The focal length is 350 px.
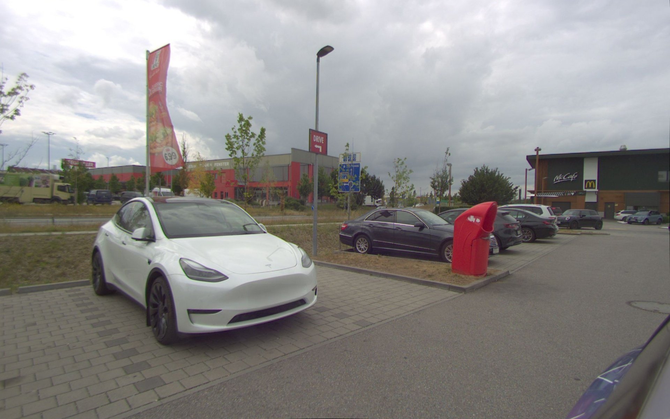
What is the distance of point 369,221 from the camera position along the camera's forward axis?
35.2ft

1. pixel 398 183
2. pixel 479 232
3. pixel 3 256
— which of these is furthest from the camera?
pixel 398 183

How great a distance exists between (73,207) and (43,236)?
25.1m

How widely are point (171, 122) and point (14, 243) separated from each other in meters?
6.48

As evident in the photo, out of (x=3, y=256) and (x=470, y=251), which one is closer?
(x=470, y=251)

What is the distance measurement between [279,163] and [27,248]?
69.0 m

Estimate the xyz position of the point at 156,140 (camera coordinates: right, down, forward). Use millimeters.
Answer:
(-5783, -2078, 11514)

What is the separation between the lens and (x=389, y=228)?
10157 millimetres

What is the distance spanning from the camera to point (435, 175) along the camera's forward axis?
29677 mm

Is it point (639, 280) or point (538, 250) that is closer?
point (639, 280)

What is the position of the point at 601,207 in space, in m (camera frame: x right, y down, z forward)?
(39.16, 0.22, 50.03)

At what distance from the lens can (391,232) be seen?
399 inches

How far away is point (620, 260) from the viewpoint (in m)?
9.55

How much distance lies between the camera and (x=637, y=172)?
157 feet

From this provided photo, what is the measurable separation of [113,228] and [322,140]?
635cm

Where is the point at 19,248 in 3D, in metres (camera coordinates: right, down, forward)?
(-10.19, 1.34, 11.35)

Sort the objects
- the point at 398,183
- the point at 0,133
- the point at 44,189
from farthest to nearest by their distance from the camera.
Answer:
1. the point at 44,189
2. the point at 398,183
3. the point at 0,133

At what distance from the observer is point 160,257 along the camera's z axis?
3.87 meters

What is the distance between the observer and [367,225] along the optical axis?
34.9 feet

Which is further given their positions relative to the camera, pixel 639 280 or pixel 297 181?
pixel 297 181

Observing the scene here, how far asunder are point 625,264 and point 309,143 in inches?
350

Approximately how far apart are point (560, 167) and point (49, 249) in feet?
200

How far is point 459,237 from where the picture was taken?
730cm
